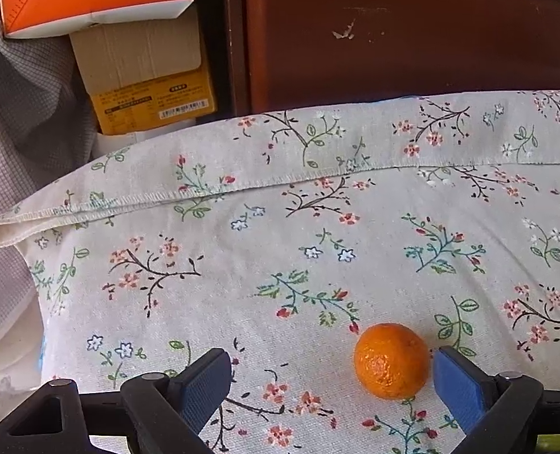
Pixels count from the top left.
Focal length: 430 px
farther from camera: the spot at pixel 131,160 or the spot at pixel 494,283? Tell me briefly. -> I'd go with the spot at pixel 131,160.
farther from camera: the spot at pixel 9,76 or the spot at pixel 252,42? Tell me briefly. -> I'd go with the spot at pixel 9,76.
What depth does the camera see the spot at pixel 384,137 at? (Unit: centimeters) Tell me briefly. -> The depth is 27.3 cm.
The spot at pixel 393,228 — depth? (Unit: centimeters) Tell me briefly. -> About 24.2 cm.
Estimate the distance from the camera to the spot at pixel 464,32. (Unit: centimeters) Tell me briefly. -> I'd say 26.6 cm.
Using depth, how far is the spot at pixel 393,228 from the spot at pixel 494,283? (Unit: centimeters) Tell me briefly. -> Around 6.7 cm, point to point.
